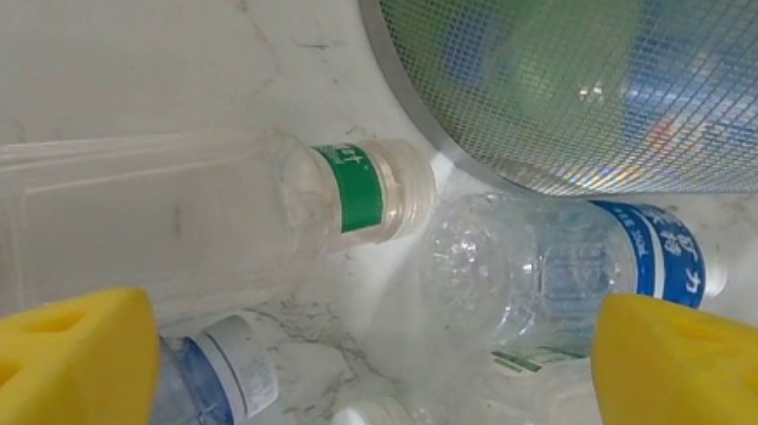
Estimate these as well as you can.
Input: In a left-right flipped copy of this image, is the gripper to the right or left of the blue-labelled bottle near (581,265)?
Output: right
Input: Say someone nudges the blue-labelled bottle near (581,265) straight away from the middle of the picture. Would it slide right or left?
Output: right
